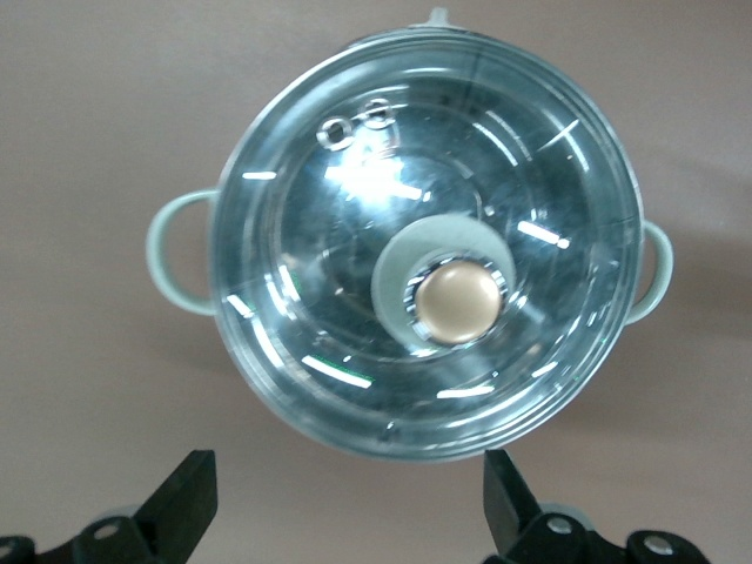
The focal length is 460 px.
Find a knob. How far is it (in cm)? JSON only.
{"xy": [458, 302], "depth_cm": 19.7}
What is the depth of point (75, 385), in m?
0.389
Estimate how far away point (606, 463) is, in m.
0.468
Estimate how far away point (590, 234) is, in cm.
27.9
